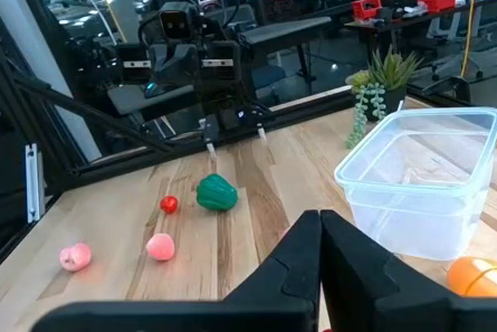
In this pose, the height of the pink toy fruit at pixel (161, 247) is 2.7 cm.
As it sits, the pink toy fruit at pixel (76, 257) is 2.8 cm tall.
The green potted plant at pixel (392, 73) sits 61.3 cm from the camera.
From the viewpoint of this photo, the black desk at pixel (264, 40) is 121.5 cm away.
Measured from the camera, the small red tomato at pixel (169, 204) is 51.5 cm away.
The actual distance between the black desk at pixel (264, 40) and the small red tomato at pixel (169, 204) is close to 84.6 cm.
